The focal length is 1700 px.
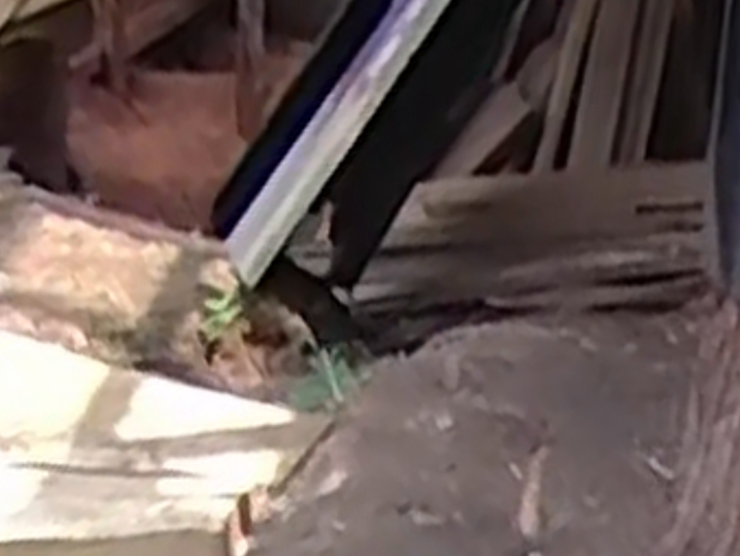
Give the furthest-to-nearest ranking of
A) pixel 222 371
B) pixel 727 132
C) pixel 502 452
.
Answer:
pixel 222 371
pixel 502 452
pixel 727 132

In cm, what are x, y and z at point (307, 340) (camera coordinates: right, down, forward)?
(-10.3, 10.3, 279.7)

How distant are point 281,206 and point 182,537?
92.4 centimetres

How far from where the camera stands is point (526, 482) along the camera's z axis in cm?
205.8

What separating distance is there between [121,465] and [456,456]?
16.38 inches

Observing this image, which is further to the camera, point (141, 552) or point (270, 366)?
point (270, 366)

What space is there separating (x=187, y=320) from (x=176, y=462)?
539 mm

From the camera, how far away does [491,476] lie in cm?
206.8

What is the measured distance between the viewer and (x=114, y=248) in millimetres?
2708

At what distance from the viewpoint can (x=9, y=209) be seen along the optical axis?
2.92 metres

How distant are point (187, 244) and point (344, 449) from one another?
0.68 metres

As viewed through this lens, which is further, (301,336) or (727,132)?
(301,336)

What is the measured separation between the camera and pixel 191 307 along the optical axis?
262.8 centimetres

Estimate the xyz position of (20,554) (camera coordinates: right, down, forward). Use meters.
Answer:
(-0.381, 0.302, 1.847)

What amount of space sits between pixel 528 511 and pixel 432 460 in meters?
0.14

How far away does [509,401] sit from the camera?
227.1 cm

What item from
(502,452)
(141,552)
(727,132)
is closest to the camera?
(727,132)

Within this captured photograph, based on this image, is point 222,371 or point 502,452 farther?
point 222,371

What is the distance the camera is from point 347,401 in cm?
231.4

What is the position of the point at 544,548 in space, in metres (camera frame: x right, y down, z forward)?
(0.204, 0.317, 1.983)

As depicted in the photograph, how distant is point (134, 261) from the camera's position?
2.66 metres

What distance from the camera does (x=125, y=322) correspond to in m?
2.59

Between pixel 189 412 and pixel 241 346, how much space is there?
0.35 m
